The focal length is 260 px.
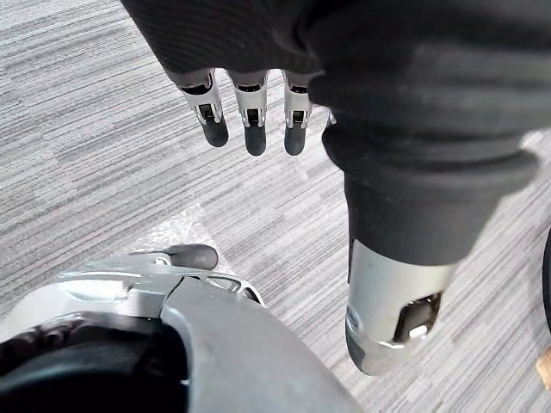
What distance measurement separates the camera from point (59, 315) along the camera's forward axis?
16.7 centimetres

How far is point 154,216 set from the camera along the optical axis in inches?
20.25

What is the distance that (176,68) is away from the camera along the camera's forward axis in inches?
3.67

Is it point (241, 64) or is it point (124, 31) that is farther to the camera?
point (124, 31)

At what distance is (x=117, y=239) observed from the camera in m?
0.494

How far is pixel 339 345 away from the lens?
0.625 metres

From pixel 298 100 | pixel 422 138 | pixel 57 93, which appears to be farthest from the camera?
pixel 57 93

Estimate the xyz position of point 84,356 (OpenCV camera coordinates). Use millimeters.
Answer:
(-96, 69, 126)

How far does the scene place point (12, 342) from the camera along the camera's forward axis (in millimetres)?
140

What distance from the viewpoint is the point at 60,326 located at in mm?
150

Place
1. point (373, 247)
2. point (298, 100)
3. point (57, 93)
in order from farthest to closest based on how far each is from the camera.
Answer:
point (57, 93)
point (298, 100)
point (373, 247)

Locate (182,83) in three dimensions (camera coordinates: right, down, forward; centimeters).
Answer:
(-4.5, -5.9, 11.8)

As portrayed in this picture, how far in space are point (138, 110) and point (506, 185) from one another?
0.605 metres

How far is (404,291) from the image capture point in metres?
0.074

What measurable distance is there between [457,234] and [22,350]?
0.678 ft

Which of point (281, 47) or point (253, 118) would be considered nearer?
point (281, 47)

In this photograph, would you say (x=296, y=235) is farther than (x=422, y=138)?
Yes

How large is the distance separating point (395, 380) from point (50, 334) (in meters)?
0.771

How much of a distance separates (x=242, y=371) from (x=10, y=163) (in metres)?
0.602

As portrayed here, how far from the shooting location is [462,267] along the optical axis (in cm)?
76.6

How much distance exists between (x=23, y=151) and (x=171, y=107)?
0.880ft

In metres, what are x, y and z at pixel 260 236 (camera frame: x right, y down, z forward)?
(-0.050, 0.048, 0.577)

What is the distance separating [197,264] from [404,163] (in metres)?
0.497
